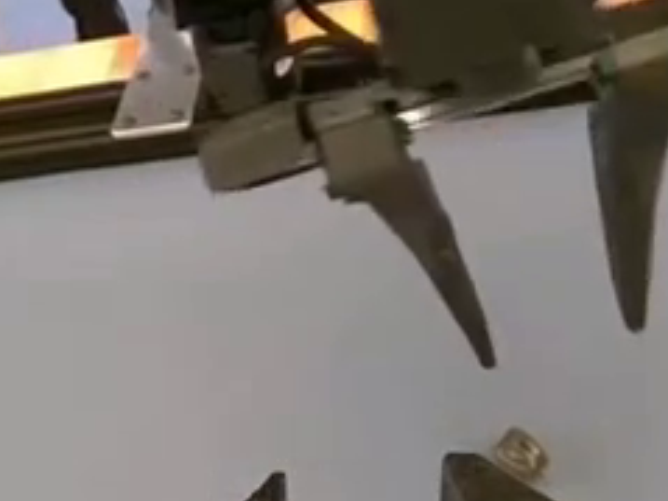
### The surface at x=163, y=113 closer than 200 mm to the lens? Write 1 for yes and 0 for no.
0

### The surface at x=216, y=6 closer than 1000 mm to the lens? Write 1 for yes and 0 for no.
1

### The surface at x=607, y=188 closer than 100 mm to the lens? Write 1 for yes and 0 for no.
0

### The surface at x=227, y=438 closer than 180 mm to the lens? Write 1 for yes and 0 for no.
0

### The surface at x=157, y=82 closer than 260 mm to the lens? Write 1 for yes and 0 for no.
0

